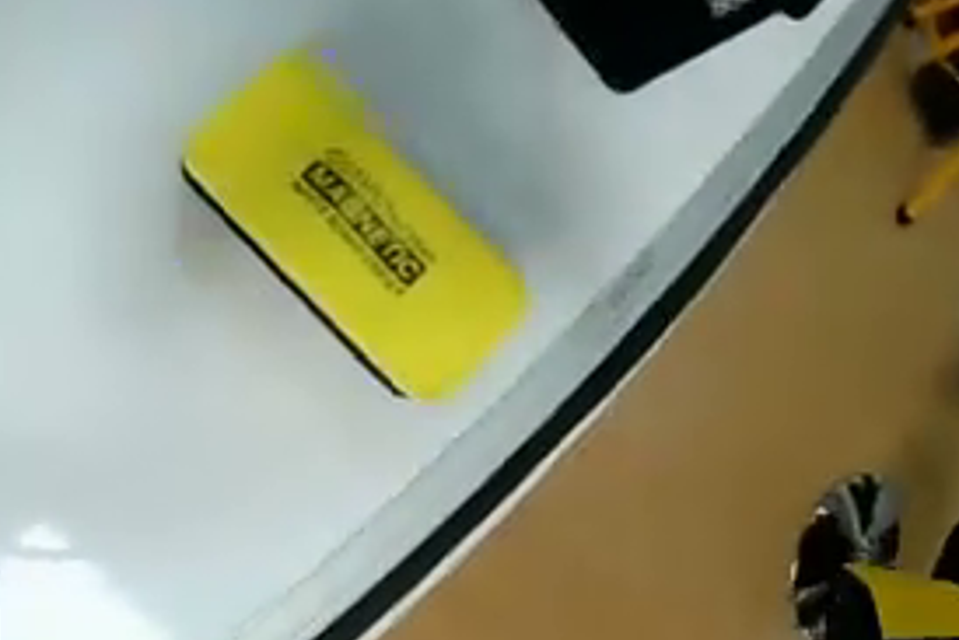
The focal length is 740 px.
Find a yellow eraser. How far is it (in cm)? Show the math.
Location: (418, 295)
Edges: (231, 94), (485, 360)
Size in pixels = √((485 − 231)² + (360 − 94)²) = 368 px
Actual size ≈ 10.9 cm
Depth = focal length × actual size / size in pixels = 740 × 10.9 / 368 = 21.9 cm
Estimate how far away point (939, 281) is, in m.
1.469
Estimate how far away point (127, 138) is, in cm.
22.2
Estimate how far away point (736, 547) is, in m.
1.199
